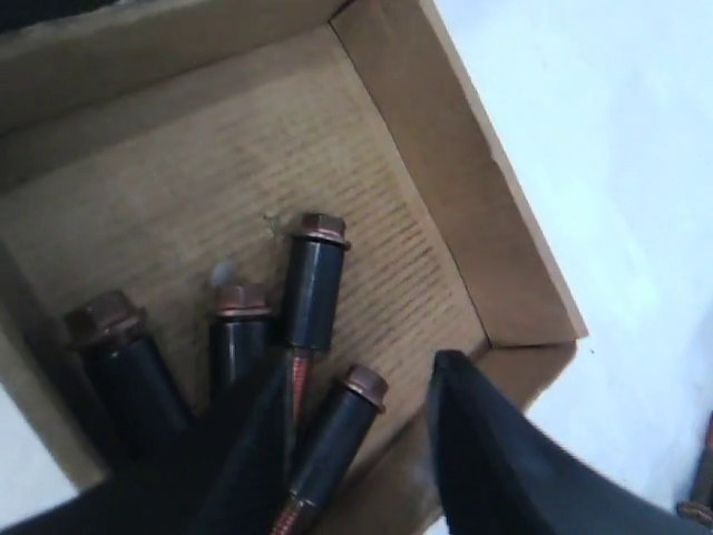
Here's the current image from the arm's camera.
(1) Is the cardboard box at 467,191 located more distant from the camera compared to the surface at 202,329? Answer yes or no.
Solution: Yes
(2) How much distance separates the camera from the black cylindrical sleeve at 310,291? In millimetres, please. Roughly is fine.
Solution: 175mm
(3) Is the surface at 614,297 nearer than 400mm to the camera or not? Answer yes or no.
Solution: Yes
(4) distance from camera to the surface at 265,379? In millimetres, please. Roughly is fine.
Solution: 99mm
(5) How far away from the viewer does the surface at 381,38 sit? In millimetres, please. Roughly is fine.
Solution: 195mm
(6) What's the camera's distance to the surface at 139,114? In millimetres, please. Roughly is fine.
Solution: 168mm
